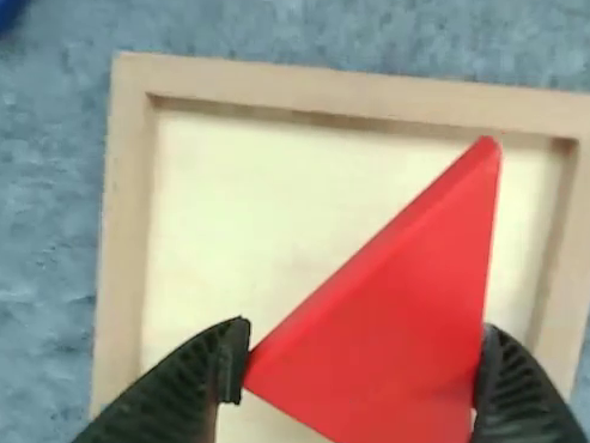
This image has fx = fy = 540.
<question>Judging from the image, how far is point column 178, row 19 from point column 192, row 310 in m?</question>
<answer>0.078</answer>
<question>In three-dimensional space, how far apart are point column 152, row 332 and point column 204, row 237 in m?</question>
<answer>0.032</answer>
<question>Say the depth of point column 497, row 4. Answer in m.</question>
<answer>0.129</answer>
<question>i need the depth for point column 192, row 310
Answer in m.</question>
<answer>0.151</answer>
<question>Say the depth of point column 178, row 19. Answer in m.</question>
<answer>0.142</answer>
